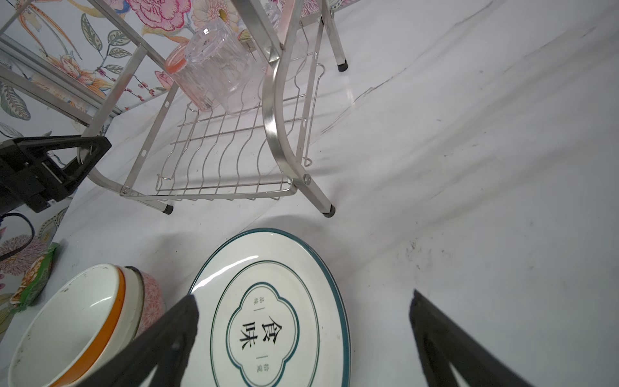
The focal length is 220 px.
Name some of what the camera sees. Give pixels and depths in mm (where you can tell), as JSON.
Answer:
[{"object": "pink-patterned bowl", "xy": [152, 294], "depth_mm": 277}, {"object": "green-orange food packet", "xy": [33, 278]}]

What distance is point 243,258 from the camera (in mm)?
265

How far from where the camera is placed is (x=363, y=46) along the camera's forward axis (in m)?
0.354

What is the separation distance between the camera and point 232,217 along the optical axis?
0.330m

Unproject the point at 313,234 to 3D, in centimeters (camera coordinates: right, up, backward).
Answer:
(1.5, -5.8, -26.3)

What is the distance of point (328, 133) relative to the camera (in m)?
0.313

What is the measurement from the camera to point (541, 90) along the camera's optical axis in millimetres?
218

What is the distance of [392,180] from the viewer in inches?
9.71

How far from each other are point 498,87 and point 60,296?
564 mm

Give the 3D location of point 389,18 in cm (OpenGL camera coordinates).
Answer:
(14.4, 25.0, -35.2)

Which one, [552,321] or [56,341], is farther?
[56,341]

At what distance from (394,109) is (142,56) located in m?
0.431

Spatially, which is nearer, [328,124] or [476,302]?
[476,302]

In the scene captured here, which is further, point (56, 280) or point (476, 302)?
point (56, 280)

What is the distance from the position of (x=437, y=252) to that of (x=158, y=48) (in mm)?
734

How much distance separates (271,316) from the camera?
234mm

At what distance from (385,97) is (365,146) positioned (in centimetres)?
7.5

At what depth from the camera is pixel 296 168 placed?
181 millimetres
